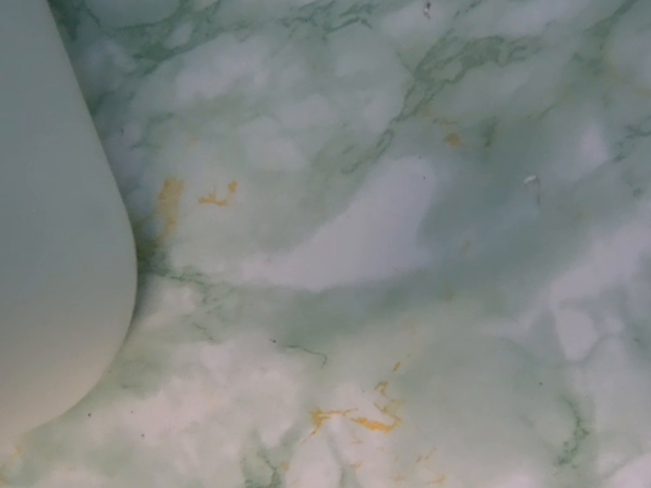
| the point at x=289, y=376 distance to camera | 152 millimetres |
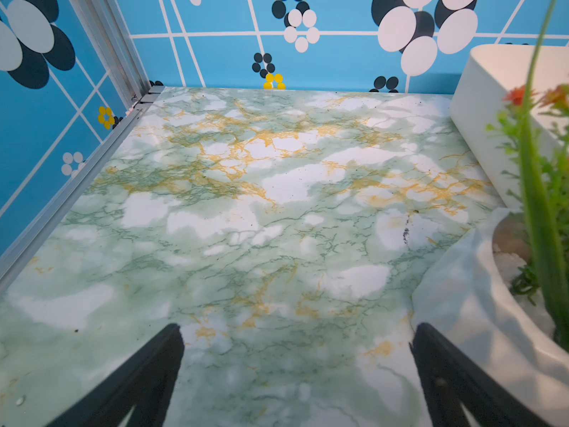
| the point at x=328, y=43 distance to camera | 358 millimetres |
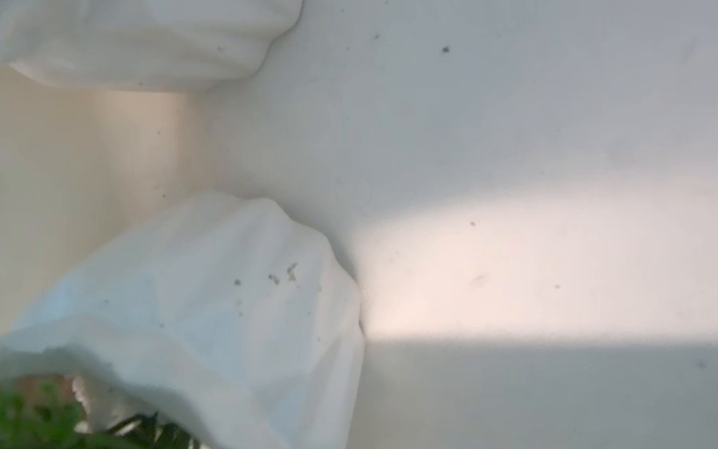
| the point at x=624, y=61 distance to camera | 127 millimetres |
